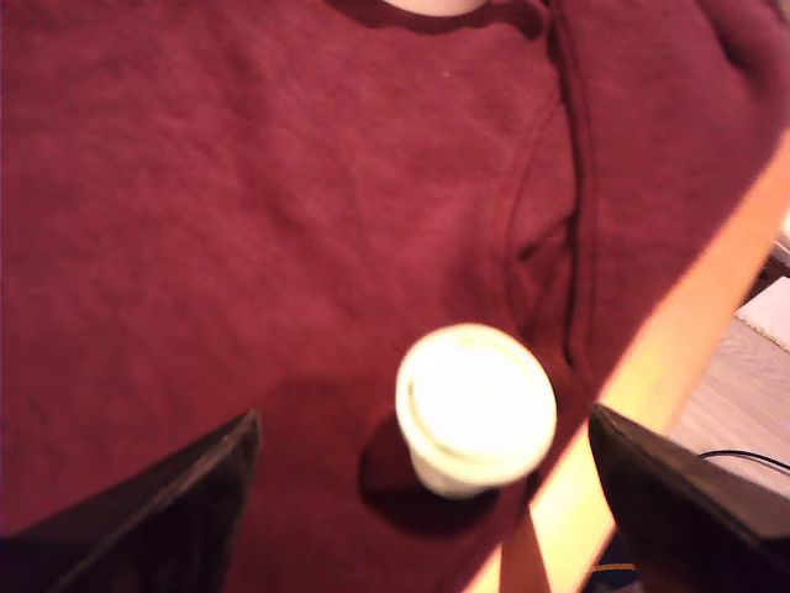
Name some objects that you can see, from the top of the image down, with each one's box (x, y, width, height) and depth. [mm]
1. dark red sweatshirt: [1, 0, 789, 593]; 191 mm
2. white round bottle: [396, 324, 161, 174]; 122 mm

